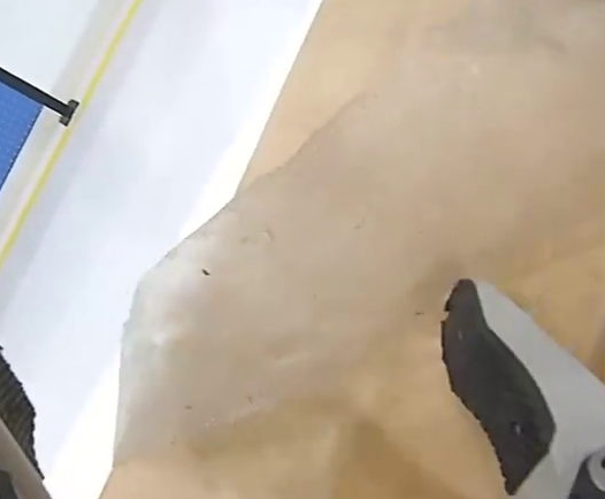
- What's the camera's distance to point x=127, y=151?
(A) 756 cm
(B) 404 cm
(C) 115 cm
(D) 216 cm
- D
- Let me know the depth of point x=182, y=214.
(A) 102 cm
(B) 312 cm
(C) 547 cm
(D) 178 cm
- D
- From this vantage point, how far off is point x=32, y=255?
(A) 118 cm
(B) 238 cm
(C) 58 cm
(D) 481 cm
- B
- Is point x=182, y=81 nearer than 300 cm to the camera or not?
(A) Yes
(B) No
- A
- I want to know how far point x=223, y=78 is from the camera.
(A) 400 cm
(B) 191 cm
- B
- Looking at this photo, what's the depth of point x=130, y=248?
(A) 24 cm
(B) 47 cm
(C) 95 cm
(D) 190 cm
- D
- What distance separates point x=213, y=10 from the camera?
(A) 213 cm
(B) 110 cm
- A
